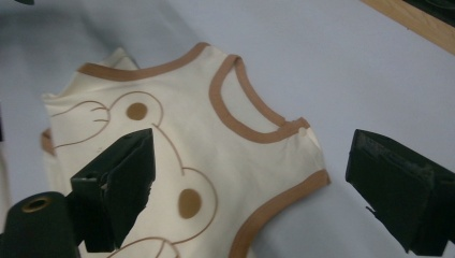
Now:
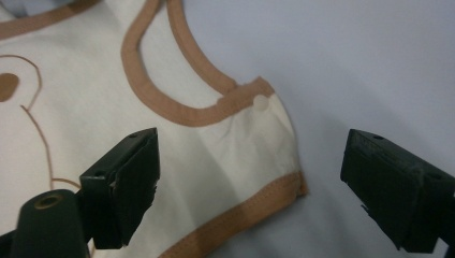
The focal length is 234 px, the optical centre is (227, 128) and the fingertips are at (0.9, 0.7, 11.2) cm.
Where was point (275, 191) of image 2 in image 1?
[313, 180]
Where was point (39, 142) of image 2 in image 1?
[169, 146]
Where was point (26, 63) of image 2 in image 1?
[150, 97]
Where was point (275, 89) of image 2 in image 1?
[309, 124]
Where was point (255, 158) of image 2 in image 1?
[302, 161]
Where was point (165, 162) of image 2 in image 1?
[247, 163]
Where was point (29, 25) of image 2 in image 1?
[147, 73]
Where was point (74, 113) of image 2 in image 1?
[186, 130]
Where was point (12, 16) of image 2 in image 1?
[136, 67]
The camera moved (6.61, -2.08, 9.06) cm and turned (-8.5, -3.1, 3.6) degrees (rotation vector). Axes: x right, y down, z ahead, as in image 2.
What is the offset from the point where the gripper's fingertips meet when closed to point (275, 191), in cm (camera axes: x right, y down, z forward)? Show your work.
Same point in image 1: (313, 180)
Lens distortion: small
Corrected for the turn = (313, 180) rotated by (8.5, 3.1, -3.6) degrees = (328, 139)
Shift in x = 328 - 275 = 53 px
Pixels from centre = 328 - 227 = 101 px
Depth = (focal length * move right - pixels from centre * move ahead) / shift = (234 * 6.61 - 101 * 9.06) / 53 = (1546.74 - 915.06) / 53 = 631.68 / 53 = 11.9 cm
Right of the camera = (x - centre x) * depth / focal length = (275 - 227) * 11.9 / 234 = 2.4 cm
Down from the camera = (y - centre y) * depth / focal length = (191 - 128) * 11.9 / 234 = 3.2 cm
From the fingertips = (right, down, depth) - fingertips = (2.4, 3.2, 11.9) - (0.9, 0.7, 11.2) = (1.5, 2.5, 0.7) cm
Would the fingertips close on that exact spot? no
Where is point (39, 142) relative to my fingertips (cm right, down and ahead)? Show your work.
Same point in image 1: (169, 146)
Lens distortion: small
Corrected for the turn = (169, 146) rotated by (8.5, 3.1, -3.6) degrees = (182, 114)
Shift in x = 182 - 39 = 143 px
Pixels from centre = 182 - 227 = -45 px
Depth = (focal length * move right - pixels from centre * move ahead) / shift = (234 * 6.61 - (-45) * 9.06) / 143 = (1546.74 - (-407.7)) / 143 = 1954.44 / 143 = 13.7 cm
Right of the camera = (x - centre x) * depth / focal length = (39 - 227) * 13.7 / 234 = -11.0 cm
Down from the camera = (y - centre y) * depth / focal length = (142 - 128) * 13.7 / 234 = 0.8 cm
From the fingertips = (right, down, depth) - fingertips = (-11.0, 0.8, 13.7) - (0.9, 0.7, 11.2) = (-11.9, 0.1, 2.5) cm
Would the fingertips close on that exact spot? no
